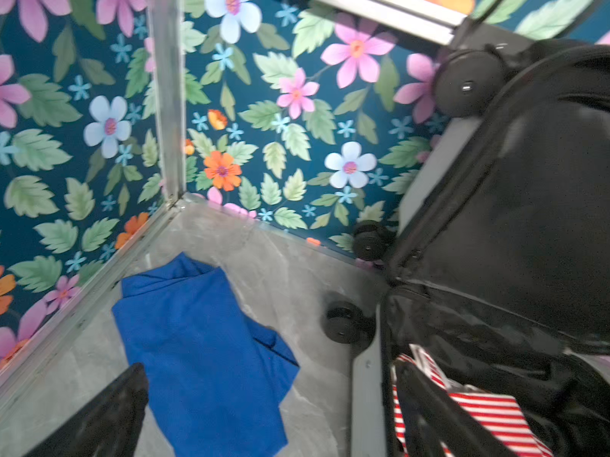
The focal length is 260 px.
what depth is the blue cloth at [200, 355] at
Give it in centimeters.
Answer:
34.2 cm
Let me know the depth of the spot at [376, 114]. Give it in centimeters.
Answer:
43.6 cm
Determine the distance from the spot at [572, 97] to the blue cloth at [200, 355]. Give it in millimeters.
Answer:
484 mm
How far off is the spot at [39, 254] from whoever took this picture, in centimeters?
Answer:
31.4 cm
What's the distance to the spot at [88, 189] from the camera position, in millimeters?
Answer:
365 mm
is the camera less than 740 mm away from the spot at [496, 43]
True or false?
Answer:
true
